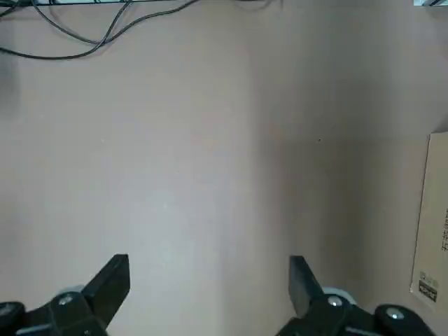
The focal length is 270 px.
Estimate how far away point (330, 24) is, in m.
0.55
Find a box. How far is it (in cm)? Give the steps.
Location: (430, 273)
Edges: (429, 141), (429, 304)
Span in pixels = 304 - 141 = 163 px
Actual span: about 32.3 cm
Depth = focal length * actual span / span in pixels = 270 * 32.3 / 163 = 53.5 cm
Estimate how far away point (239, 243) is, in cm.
57.3
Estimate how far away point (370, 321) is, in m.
0.09
